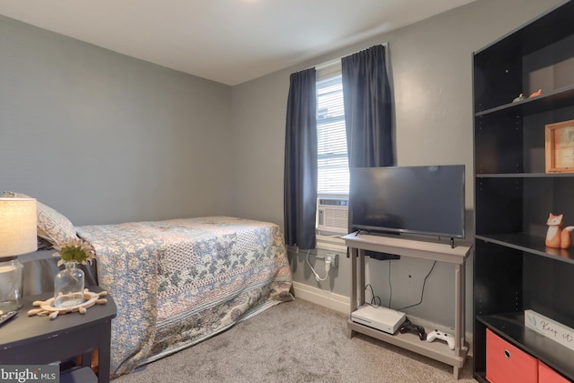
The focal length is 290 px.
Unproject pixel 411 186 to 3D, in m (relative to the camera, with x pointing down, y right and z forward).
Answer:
(-0.04, 0.87, 2.00)

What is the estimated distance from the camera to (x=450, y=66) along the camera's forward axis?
6.75 ft

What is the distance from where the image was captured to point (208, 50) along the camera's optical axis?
2.70m

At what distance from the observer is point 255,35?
243 centimetres

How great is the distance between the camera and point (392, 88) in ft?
7.66

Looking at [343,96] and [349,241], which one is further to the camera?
[343,96]

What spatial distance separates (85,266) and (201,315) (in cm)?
88

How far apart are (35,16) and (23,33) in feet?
0.67

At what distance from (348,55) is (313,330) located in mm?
2363

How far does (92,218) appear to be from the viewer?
2.60m

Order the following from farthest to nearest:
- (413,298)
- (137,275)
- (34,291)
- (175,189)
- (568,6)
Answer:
(175,189) → (413,298) → (137,275) → (34,291) → (568,6)

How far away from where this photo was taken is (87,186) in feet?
8.45

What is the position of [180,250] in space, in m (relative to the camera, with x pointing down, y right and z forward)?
(0.42, -0.75, 2.02)

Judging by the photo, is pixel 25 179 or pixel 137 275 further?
pixel 25 179

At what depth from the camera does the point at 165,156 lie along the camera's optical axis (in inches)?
121

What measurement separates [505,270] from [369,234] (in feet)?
2.80

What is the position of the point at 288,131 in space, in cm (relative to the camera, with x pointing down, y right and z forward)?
(-62, 2, 295)

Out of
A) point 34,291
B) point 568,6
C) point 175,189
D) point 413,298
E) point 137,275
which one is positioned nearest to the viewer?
point 568,6

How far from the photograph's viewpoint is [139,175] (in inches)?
114

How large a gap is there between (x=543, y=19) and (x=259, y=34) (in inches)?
73.3

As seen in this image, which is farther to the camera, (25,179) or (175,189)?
(175,189)

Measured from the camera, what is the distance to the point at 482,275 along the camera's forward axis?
67.1 inches

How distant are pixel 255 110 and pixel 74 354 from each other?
111 inches
